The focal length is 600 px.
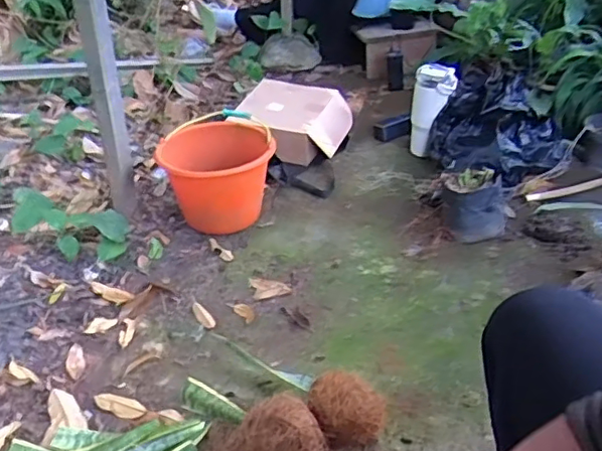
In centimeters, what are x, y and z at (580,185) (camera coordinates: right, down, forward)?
(64.4, -9.2, 137.8)

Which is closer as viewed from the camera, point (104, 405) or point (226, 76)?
point (104, 405)

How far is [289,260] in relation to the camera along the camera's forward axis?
4.237 feet

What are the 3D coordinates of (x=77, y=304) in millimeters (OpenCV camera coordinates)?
(-443, 156, 1184)

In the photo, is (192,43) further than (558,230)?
Yes

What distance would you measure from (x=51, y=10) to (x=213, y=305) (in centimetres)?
145.6

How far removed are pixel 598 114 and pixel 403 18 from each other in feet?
2.554

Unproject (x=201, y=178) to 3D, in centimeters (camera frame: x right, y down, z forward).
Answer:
(-21.5, -10.1, 129.7)

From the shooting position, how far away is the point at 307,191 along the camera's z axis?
1.488 m

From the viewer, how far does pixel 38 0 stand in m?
2.041

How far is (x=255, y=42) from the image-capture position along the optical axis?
2.127m

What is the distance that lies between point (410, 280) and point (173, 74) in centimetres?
115.6

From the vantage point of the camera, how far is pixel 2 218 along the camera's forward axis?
4.413 ft

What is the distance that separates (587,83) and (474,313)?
71.6 cm

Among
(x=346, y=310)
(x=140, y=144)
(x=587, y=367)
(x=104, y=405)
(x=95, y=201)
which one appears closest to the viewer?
(x=587, y=367)

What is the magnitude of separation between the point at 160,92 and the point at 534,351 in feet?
5.092

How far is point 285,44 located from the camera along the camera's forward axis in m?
2.093

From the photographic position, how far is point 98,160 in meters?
1.608

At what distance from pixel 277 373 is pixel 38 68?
1.245 m

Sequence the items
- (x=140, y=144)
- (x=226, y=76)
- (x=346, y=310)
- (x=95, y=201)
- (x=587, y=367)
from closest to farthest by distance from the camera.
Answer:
(x=587, y=367)
(x=346, y=310)
(x=95, y=201)
(x=140, y=144)
(x=226, y=76)

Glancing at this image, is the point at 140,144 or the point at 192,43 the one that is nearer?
the point at 140,144

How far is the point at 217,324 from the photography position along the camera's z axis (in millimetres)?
1135

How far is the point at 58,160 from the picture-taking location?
5.134 ft
